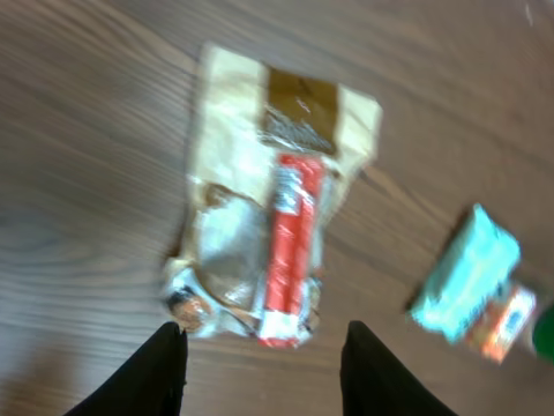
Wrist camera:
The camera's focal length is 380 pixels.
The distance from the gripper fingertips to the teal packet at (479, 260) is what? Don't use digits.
three hundred fifty-two millimetres

